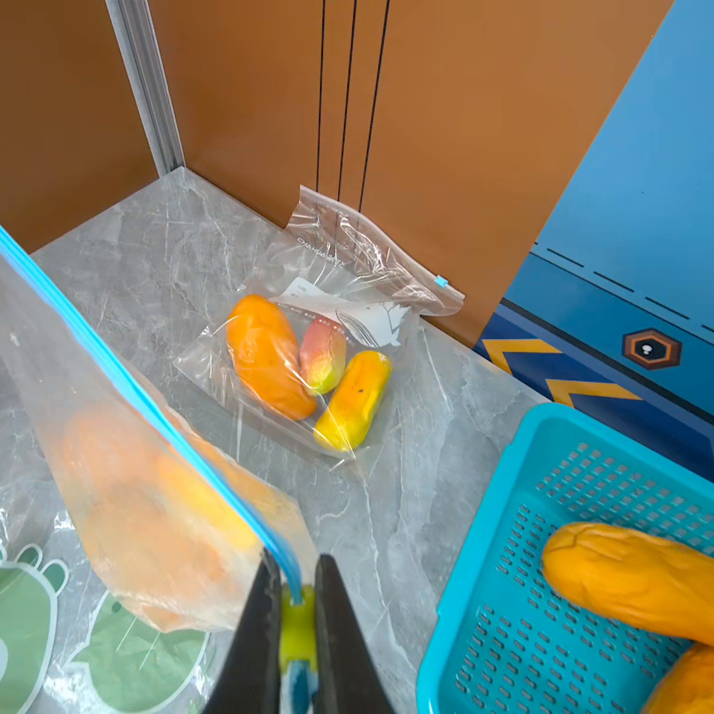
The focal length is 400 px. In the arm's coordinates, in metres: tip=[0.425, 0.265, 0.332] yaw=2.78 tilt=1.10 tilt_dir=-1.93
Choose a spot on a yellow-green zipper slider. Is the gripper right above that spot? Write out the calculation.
Yellow-green zipper slider: at (296, 623)
Spot straight below the gripper: (299, 643)
Gap right in the image ≈ -0.001 m
Gap up in the image ≈ -0.010 m, ignoring height (the point only appears above the landing spot because of the viewpoint)
Image right, in the arm's axes = (cos(yaw), sin(yaw)) = (cos(2.78), sin(2.78)) = (-0.935, 0.354)
Image up, in the arm's axes = (-sin(yaw), cos(yaw)) = (-0.354, -0.935)
Move = gap right × image right + gap up × image up = -0.001 × (-0.935, 0.354) + (-0.010) × (-0.354, -0.935) = (0.004, 0.009) m
New position = tip + move = (0.425, 0.265) + (0.004, 0.009) = (0.429, 0.274) m
Distance to move = √(0.004² + 0.009²) = 0.010 m
Lined up (within 0.02 m)? 0.010 < 0.02, so yes
